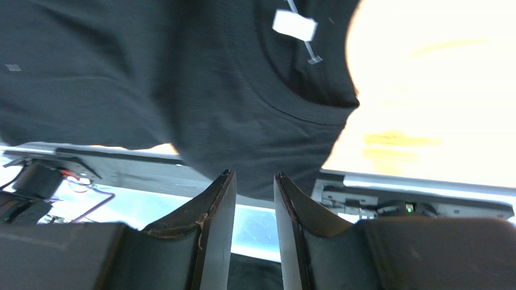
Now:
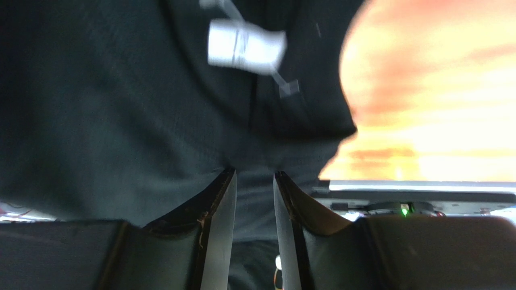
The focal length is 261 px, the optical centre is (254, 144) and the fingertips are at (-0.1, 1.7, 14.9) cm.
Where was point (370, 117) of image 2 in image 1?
[373, 96]
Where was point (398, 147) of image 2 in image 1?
[399, 132]
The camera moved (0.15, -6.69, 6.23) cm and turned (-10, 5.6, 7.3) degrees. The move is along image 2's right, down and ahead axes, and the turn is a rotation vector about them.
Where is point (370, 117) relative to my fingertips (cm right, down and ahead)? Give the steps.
In image 1: (373, 96)
Lens distortion: small
Corrected for the turn = (373, 96) rotated by (10, -5.6, -7.3) degrees = (339, 36)
Disparity in y = 36 - 117 = -81 px
Pixels from centre = 36 - 144 = -108 px
Depth = (focal length · move down - pixels from centre · move ahead) / disparity = (261 · (-6.69) - (-108) · 6.23) / (-81) = (-1746.09 - (-672.84)) / (-81) = -1073.25 / (-81) = 13.2 cm
Right of the camera = (x - centre x) · depth / focal length = (370 - 254) · 13.2 / 261 = 5.9 cm
Down from the camera = (y - centre y) · depth / focal length = (117 - 144) · 13.2 / 261 = -1.4 cm
Offset = (right, down, depth) - fingertips = (5.9, -1.4, 13.2) - (-0.1, 1.7, 14.9) = (6.0, -3.1, -1.7) cm
If I closed now, would that point be between the fingertips? no
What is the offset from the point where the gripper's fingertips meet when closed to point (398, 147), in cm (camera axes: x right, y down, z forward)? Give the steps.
In image 1: (399, 132)
Lens distortion: small
Corrected for the turn = (399, 132) rotated by (10, -5.6, -7.3) degrees = (365, 71)
Disparity in y = 71 - 147 = -76 px
Pixels from centre = 71 - 144 = -73 px
Depth = (focal length · move down - pixels from centre · move ahead) / disparity = (261 · (-6.69) - (-73) · 6.23) / (-76) = (-1746.09 - (-454.79)) / (-76) = -1291.3 / (-76) = 17.0 cm
Right of the camera ≈ 9.5 cm
Down from the camera ≈ 0.2 cm
Offset = (right, down, depth) - fingertips = (9.5, 0.2, 17.0) - (-0.1, 1.7, 14.9) = (9.6, -1.5, 2.1) cm
If I closed now, would that point be between the fingertips? no
